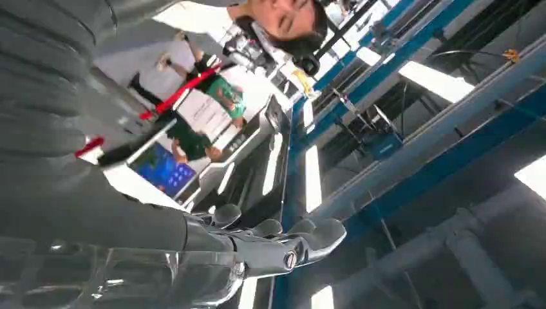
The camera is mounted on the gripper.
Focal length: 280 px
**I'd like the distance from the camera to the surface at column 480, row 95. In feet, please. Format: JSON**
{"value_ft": 6.7}

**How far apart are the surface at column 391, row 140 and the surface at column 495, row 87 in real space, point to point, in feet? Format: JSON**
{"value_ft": 2.6}

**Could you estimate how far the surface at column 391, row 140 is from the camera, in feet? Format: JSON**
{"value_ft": 7.2}

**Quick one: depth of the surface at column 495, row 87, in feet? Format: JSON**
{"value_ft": 6.6}

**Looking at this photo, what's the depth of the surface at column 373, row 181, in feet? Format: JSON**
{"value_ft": 8.5}

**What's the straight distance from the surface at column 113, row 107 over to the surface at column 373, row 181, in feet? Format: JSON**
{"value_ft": 7.1}

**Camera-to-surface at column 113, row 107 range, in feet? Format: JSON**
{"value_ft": 4.7}

